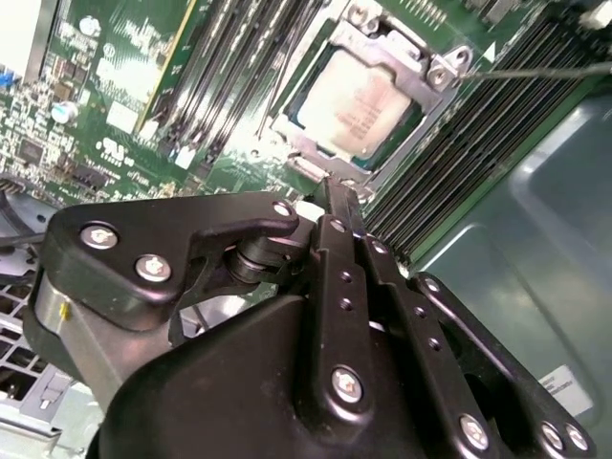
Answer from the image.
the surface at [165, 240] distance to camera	81 millimetres
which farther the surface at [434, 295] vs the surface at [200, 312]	The surface at [200, 312]
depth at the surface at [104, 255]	69 millimetres
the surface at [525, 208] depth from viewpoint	186 millimetres
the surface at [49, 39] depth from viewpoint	173 millimetres
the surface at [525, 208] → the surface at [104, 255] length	187 millimetres
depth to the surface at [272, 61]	175 millimetres
